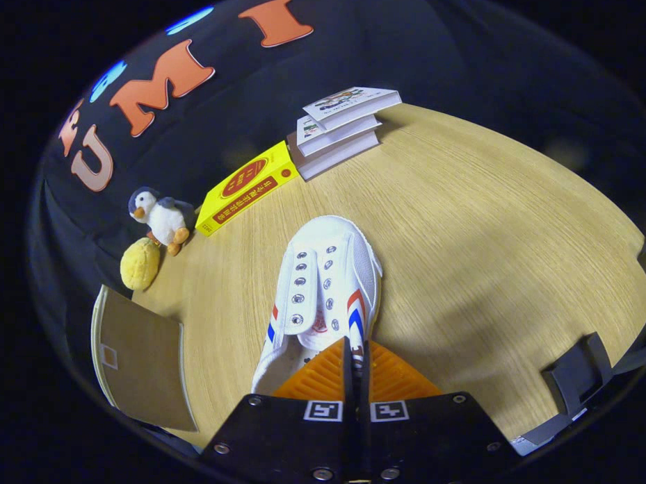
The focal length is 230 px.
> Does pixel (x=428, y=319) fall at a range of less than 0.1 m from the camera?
no
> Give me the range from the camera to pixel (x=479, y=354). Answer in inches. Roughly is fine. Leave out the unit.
5
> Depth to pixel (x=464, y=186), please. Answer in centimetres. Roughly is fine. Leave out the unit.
24
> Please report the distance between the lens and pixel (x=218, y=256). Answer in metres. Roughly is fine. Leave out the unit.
0.41
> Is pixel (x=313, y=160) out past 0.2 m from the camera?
yes
